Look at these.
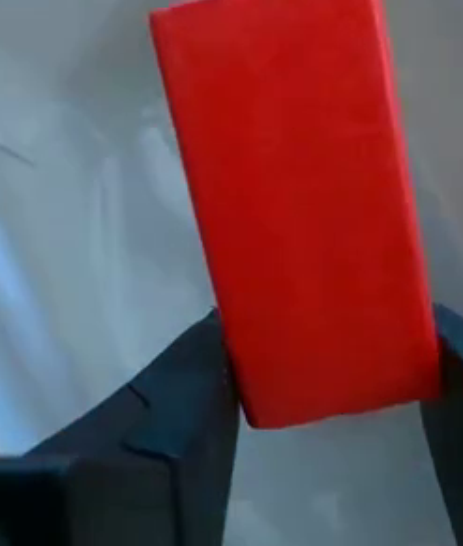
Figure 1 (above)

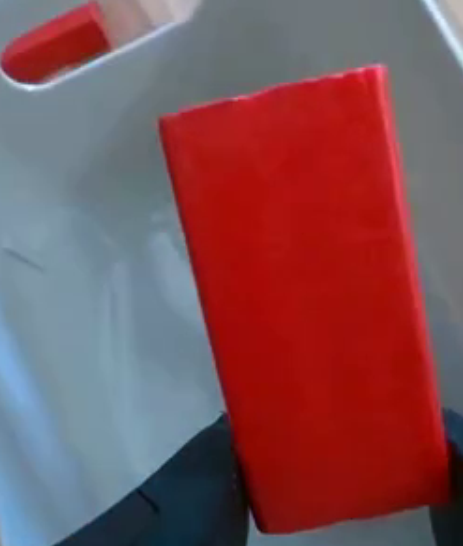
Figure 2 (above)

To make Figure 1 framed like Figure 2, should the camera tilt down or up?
up
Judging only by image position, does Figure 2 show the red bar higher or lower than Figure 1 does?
lower
